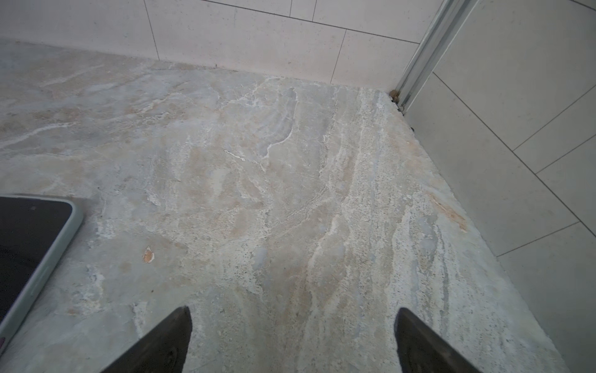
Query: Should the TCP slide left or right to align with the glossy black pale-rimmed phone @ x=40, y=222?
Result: Left
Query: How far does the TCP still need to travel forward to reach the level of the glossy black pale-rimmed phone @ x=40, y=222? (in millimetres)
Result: 72 millimetres
